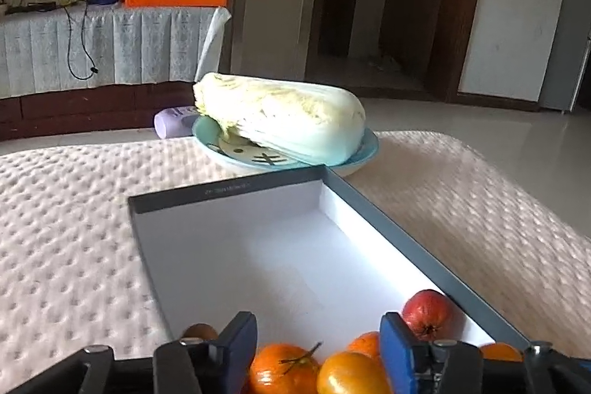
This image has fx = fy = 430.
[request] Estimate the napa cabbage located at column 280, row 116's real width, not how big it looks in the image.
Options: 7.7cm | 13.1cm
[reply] 7.7cm
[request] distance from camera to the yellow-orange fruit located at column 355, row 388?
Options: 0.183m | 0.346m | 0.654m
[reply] 0.183m
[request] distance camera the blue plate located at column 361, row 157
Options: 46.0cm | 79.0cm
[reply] 46.0cm
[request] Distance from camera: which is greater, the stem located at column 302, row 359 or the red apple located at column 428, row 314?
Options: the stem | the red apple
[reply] the red apple
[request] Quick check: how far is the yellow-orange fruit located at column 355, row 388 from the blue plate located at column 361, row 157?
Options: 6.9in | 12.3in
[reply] 12.3in
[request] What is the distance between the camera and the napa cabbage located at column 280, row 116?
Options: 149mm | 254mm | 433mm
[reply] 433mm
